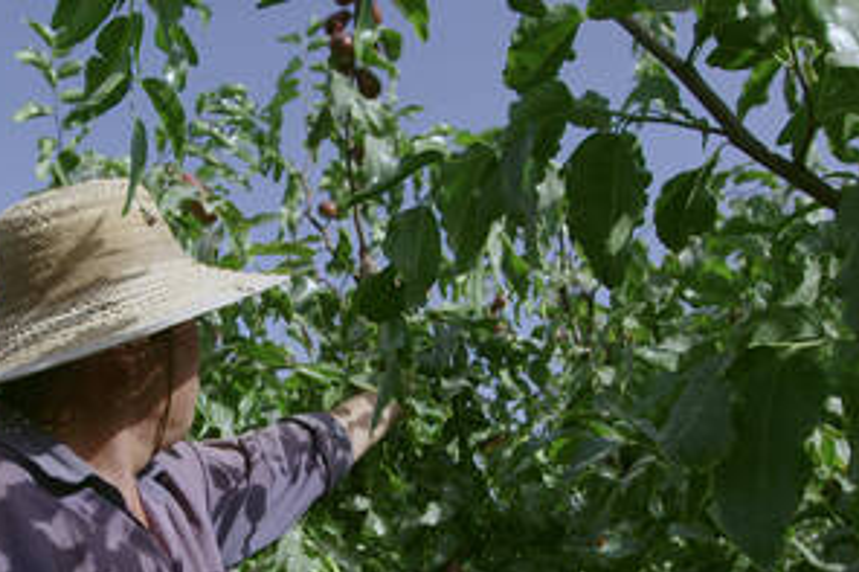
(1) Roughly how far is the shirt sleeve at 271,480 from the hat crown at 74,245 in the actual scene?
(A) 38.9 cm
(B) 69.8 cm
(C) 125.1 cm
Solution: (A)
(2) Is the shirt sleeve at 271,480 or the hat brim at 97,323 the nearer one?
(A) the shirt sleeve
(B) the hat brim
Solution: (B)
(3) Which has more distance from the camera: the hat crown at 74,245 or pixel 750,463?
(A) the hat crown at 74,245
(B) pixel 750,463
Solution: (A)
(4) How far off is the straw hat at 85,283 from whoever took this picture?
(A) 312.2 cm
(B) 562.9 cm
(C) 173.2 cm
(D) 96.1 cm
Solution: (C)
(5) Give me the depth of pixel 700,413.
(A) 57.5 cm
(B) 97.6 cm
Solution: (B)
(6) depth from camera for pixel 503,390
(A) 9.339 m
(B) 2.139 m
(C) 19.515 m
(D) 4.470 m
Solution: (B)
